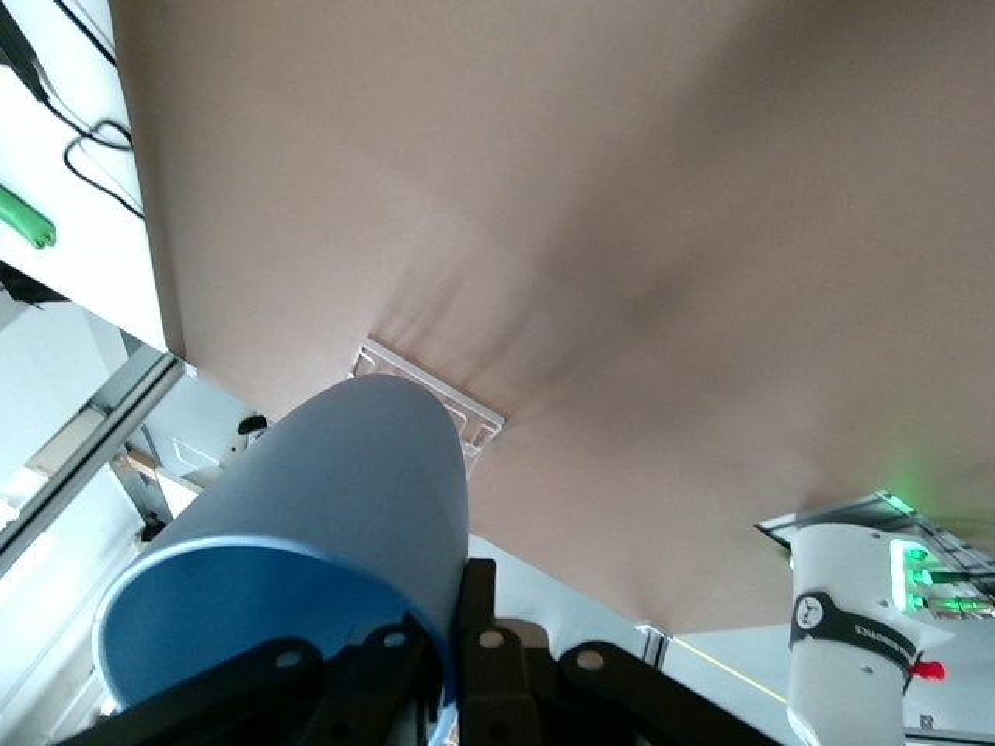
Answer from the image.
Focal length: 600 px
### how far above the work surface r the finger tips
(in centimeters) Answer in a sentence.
The tips are 38.1 centimetres up.

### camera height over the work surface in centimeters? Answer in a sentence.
The camera is at 42.1 centimetres.

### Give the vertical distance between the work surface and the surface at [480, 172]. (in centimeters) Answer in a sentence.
It's 0.0 centimetres up.

